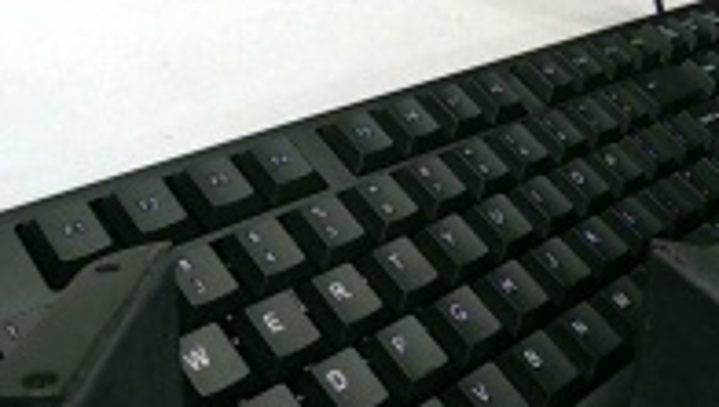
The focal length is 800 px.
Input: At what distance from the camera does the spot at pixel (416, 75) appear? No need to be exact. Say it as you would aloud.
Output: Twenty-nine centimetres.
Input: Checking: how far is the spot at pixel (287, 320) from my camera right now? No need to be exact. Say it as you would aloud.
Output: Seventeen centimetres.
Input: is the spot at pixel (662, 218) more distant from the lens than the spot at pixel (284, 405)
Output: Yep.
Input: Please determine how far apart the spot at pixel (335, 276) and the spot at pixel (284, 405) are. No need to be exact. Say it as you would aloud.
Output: Four centimetres.
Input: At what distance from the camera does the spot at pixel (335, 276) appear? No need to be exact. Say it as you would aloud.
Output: Nineteen centimetres.
